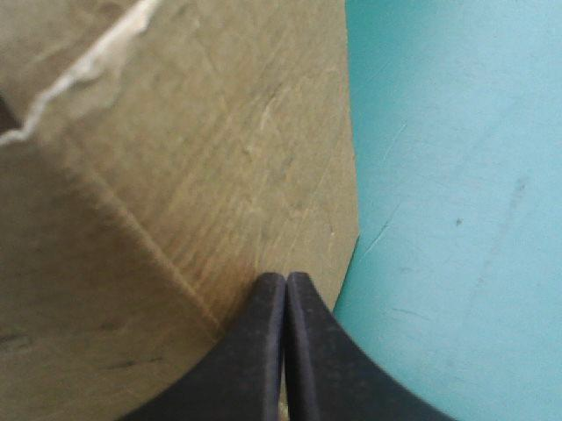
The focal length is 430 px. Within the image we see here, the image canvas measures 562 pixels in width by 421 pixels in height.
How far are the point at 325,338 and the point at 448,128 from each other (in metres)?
0.204

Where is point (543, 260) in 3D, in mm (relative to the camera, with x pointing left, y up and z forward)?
(-128, -34, 213)

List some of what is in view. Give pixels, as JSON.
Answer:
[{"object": "brown board", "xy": [175, 174]}]

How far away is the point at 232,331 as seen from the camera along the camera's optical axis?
8.7 cm

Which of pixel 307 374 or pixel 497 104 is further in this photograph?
pixel 497 104

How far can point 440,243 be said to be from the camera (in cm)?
22.9

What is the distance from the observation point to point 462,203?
0.772ft

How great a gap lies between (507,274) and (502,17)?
0.542ft

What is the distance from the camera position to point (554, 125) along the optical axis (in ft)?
0.785

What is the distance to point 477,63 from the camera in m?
0.269

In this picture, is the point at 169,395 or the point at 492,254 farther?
the point at 492,254

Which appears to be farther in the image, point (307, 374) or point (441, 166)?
point (441, 166)

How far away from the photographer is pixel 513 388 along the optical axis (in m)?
0.193

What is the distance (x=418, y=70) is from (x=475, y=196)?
0.093 metres

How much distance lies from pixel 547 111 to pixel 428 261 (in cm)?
10.9

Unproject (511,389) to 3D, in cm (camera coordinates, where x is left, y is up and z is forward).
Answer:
(-10.2, -8.8, 19.3)

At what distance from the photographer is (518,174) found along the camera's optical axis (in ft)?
0.765

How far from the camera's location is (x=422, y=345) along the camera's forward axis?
0.692 ft
